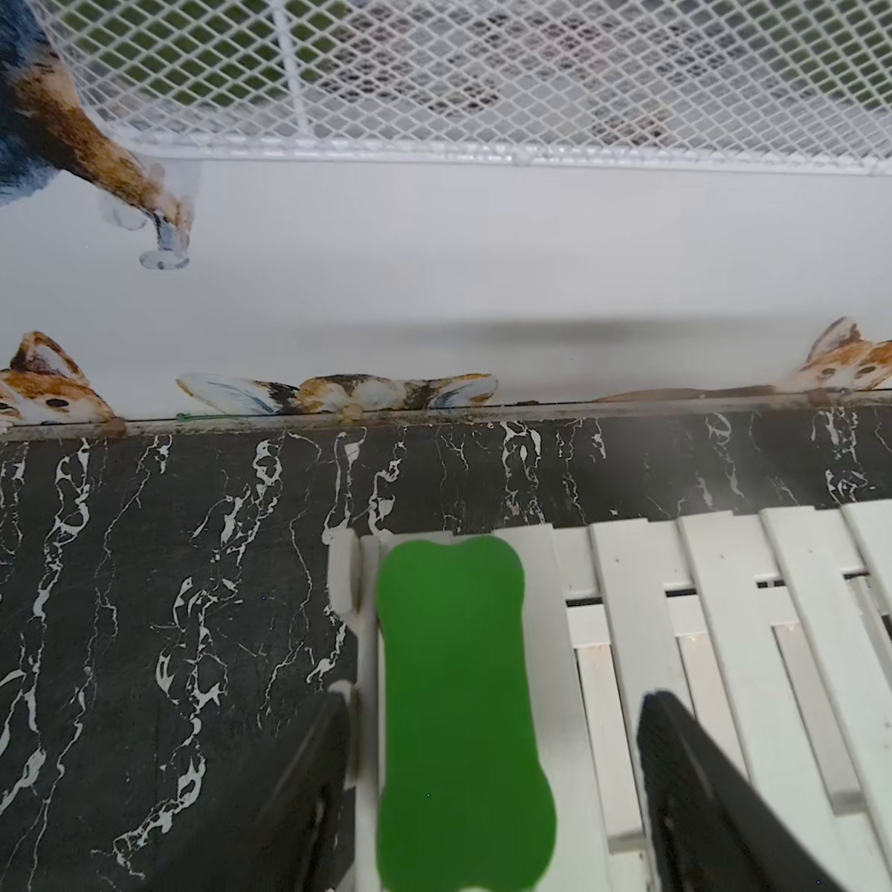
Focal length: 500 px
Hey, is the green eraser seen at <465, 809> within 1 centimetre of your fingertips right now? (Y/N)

N

